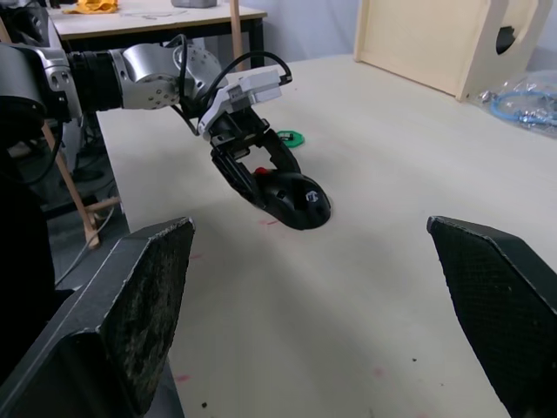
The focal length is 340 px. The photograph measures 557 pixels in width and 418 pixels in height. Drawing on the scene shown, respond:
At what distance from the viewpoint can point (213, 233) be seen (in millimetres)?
334

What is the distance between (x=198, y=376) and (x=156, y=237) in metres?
0.19

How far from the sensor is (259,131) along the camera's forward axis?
36.1 cm

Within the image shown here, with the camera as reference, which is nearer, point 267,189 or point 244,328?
point 244,328

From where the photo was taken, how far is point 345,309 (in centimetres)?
26.3

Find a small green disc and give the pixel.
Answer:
[289, 137]

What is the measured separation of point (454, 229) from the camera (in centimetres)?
8.8

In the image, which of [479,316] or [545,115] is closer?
[479,316]

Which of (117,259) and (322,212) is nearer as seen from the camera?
(117,259)

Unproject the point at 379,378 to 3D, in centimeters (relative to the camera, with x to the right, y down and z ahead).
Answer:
(6.6, 11.4, 22.1)

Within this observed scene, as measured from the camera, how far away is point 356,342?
0.791 feet

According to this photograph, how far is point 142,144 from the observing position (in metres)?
0.47

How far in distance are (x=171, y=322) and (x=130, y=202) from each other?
1.068ft

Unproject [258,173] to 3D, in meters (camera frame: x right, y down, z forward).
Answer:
(-0.023, -0.033, 0.375)

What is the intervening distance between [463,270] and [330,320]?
0.19 m

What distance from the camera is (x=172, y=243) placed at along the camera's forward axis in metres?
0.08

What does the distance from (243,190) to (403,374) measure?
0.22m

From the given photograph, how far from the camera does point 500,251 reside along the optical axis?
0.07 m
